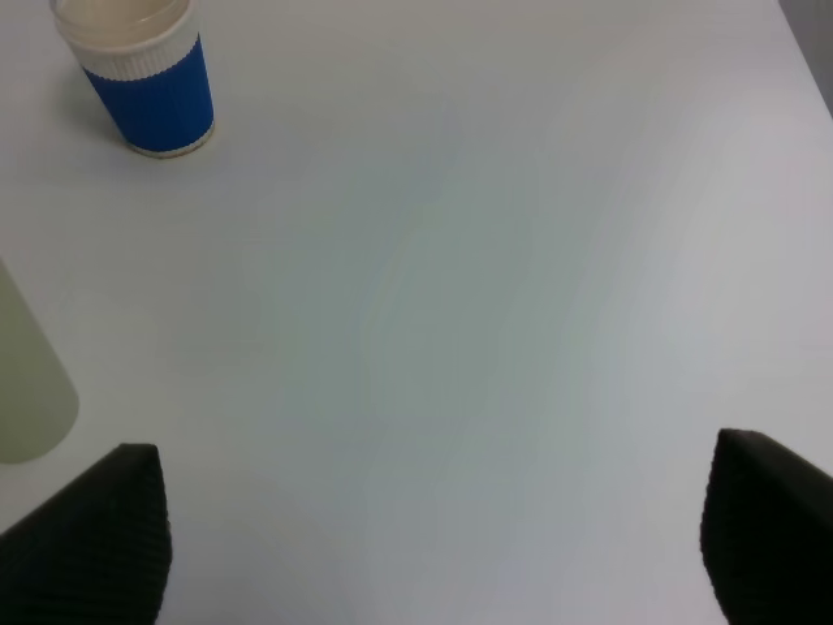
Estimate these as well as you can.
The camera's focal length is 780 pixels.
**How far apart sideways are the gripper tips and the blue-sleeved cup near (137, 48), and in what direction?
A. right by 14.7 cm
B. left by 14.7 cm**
B

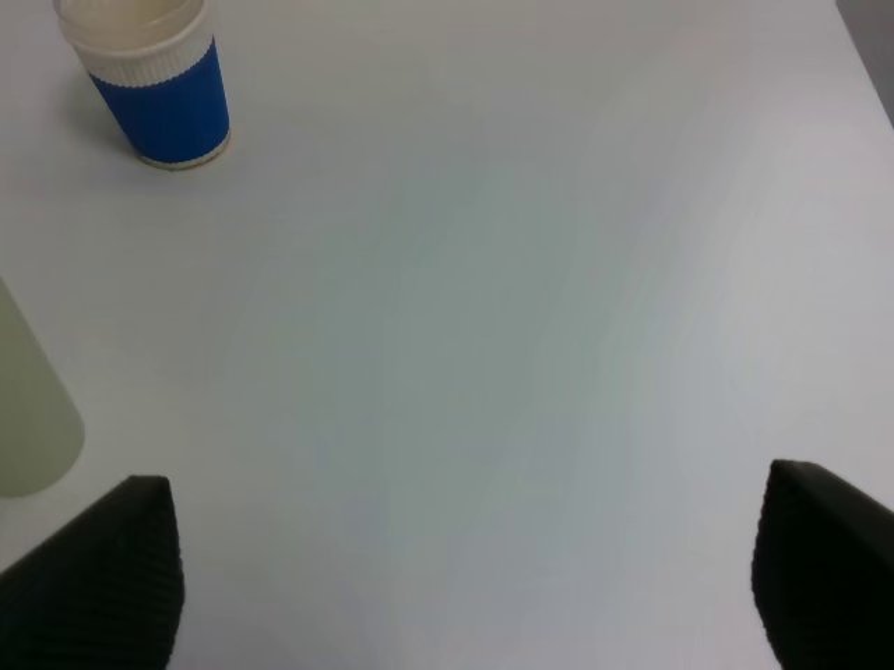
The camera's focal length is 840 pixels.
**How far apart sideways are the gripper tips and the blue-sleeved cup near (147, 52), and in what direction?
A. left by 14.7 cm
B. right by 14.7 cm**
A

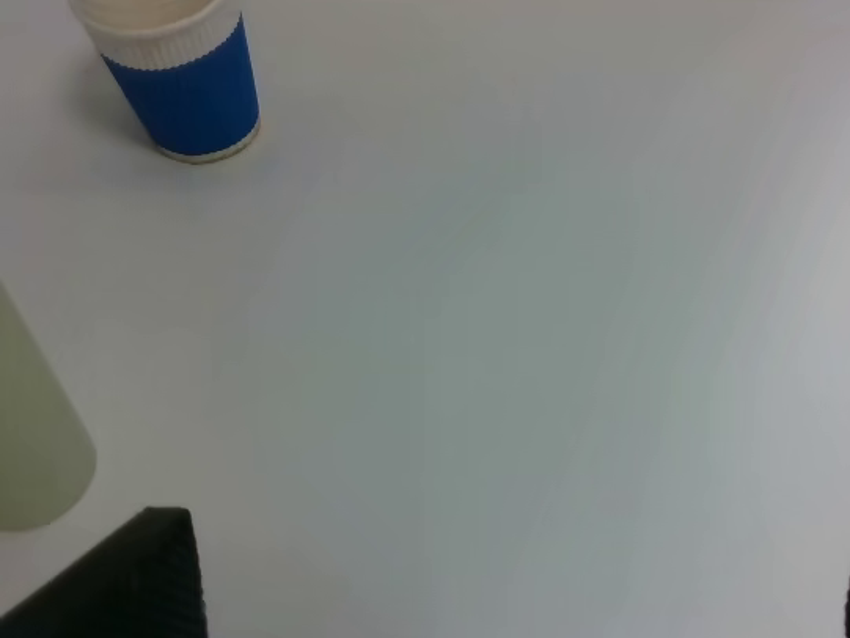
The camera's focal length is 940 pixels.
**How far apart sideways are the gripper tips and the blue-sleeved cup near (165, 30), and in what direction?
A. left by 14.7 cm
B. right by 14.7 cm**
A

